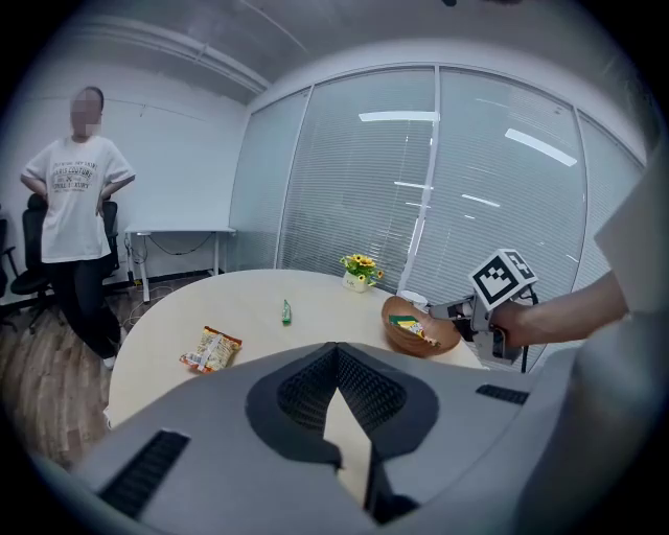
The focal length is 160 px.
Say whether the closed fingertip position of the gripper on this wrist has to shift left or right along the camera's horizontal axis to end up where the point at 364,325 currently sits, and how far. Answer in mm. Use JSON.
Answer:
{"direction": "right", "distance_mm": 87}

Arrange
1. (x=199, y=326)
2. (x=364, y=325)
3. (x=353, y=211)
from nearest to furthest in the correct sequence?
(x=199, y=326) → (x=364, y=325) → (x=353, y=211)

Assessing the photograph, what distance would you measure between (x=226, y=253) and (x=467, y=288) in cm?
251.7

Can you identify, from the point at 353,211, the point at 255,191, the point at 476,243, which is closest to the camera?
the point at 476,243

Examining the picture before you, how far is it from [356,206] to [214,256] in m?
1.904

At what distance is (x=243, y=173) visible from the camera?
1.581 meters

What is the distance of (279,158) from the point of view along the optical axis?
1.270m

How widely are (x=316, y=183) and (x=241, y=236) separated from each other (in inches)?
44.00

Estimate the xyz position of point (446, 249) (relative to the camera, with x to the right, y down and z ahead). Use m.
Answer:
(0.620, -0.099, 0.754)

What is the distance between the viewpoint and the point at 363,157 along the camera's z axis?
923mm

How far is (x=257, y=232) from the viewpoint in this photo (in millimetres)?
1511

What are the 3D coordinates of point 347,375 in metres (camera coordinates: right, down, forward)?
(0.008, 0.066, 0.084)

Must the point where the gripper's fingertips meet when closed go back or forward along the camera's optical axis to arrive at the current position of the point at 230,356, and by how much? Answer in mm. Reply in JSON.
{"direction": "forward", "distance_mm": 142}

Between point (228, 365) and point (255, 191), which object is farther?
point (255, 191)

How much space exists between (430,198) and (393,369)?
38.19 inches

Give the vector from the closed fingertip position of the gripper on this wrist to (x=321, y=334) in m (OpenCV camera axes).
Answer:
(-0.040, 0.122, 0.279)

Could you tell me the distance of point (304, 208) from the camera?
120.1cm

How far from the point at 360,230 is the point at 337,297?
543mm

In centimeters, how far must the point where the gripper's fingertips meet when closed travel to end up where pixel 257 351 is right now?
27.2

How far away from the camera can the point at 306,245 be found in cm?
123.0

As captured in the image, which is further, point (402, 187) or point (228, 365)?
point (402, 187)

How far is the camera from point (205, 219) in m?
1.580

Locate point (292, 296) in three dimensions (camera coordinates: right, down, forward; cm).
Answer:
(-15.3, 10.7, 56.3)

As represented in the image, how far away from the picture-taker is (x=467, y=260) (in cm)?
70.3

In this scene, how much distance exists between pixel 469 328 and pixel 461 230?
724mm

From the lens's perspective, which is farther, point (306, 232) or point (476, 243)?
point (306, 232)

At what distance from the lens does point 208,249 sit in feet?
5.585
